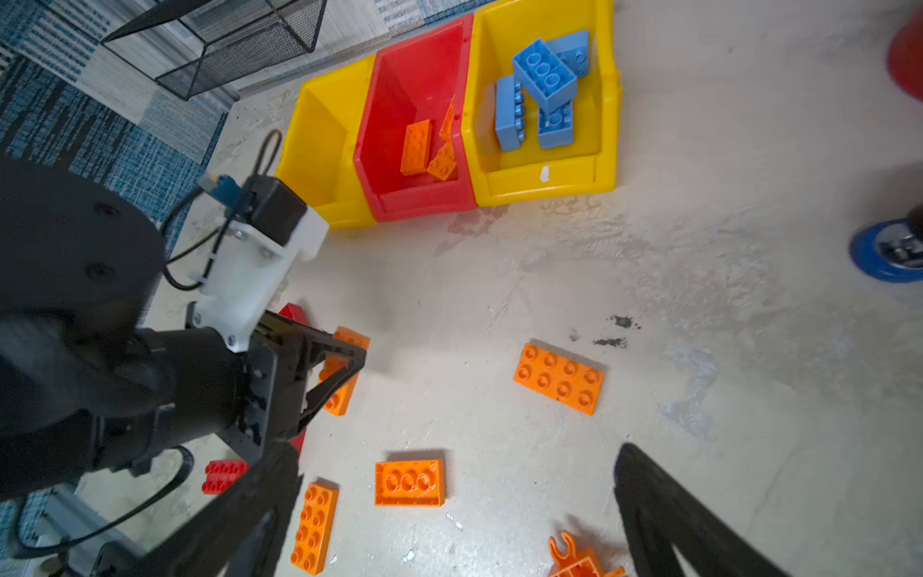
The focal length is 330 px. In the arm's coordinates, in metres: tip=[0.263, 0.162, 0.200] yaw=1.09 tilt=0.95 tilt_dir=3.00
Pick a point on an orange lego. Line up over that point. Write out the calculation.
Orange lego: pixel (549, 373)
Going straight down, the gripper lands at: (553, 447)
Gap right in the picture: about 0.005 m
Gap up in the picture: about 0.051 m
Picture right, in the arm's axes = (cos(yaw), sin(yaw)) = (cos(1.09), sin(1.09)) = (0.462, 0.887)
Picture up, in the arm's axes = (-sin(yaw), cos(yaw)) = (-0.887, 0.462)
Move = gap right * picture right + gap up * picture up = 0.005 * (0.462, 0.887) + 0.051 * (-0.887, 0.462) = (-0.043, 0.028) m
New position = tip + move = (0.263, 0.162) + (-0.043, 0.028) = (0.220, 0.190) m
Length of the move = sqrt((-0.043)^2 + 0.028^2) = 0.051 m
Lined up already (within 0.02 m)? 0.051 >= 0.02, so no
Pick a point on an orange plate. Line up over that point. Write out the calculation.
Orange plate: pixel (338, 409)
Going straight down, the gripper lands at: (553, 447)
Gap right in the picture: about -0.205 m
Gap up in the picture: about 0.032 m
Picture right, in the arm's axes = (cos(yaw), sin(yaw)) = (cos(1.09), sin(1.09)) = (0.462, 0.887)
Picture up, in the arm's axes = (-sin(yaw), cos(yaw)) = (-0.887, 0.462)
Move = gap right * picture right + gap up * picture up = -0.205 * (0.462, 0.887) + 0.032 * (-0.887, 0.462) = (-0.123, -0.167) m
New position = tip + move = (0.263, 0.162) + (-0.123, -0.167) = (0.140, -0.005) m
Length of the move = sqrt((-0.123)^2 + (-0.167)^2) = 0.207 m
Lined up already (within 0.02 m)? 0.207 >= 0.02, so no
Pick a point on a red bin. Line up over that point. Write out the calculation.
Red bin: pixel (421, 68)
Going straight down, the gripper lands at: (553, 447)
Gap right in the picture: about -0.094 m
Gap up in the picture: about 0.373 m
Picture right, in the arm's axes = (cos(yaw), sin(yaw)) = (cos(1.09), sin(1.09)) = (0.462, 0.887)
Picture up, in the arm's axes = (-sin(yaw), cos(yaw)) = (-0.887, 0.462)
Move = gap right * picture right + gap up * picture up = -0.094 * (0.462, 0.887) + 0.373 * (-0.887, 0.462) = (-0.374, 0.089) m
New position = tip + move = (0.263, 0.162) + (-0.374, 0.089) = (-0.111, 0.251) m
Length of the move = sqrt((-0.374)^2 + 0.089^2) = 0.384 m
Lined up already (within 0.02 m)? 0.384 >= 0.02, so no
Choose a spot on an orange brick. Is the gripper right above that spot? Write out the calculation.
Orange brick: pixel (415, 157)
Going straight down, the gripper lands at: (553, 447)
Gap right in the picture: about -0.121 m
Gap up in the picture: about 0.293 m
Picture right, in the arm's axes = (cos(yaw), sin(yaw)) = (cos(1.09), sin(1.09)) = (0.462, 0.887)
Picture up, in the arm's axes = (-sin(yaw), cos(yaw)) = (-0.887, 0.462)
Move = gap right * picture right + gap up * picture up = -0.121 * (0.462, 0.887) + 0.293 * (-0.887, 0.462) = (-0.316, 0.028) m
New position = tip + move = (0.263, 0.162) + (-0.316, 0.028) = (-0.053, 0.190) m
Length of the move = sqrt((-0.316)^2 + 0.028^2) = 0.317 m
Lined up (within 0.02 m)? 0.317 >= 0.02, so no
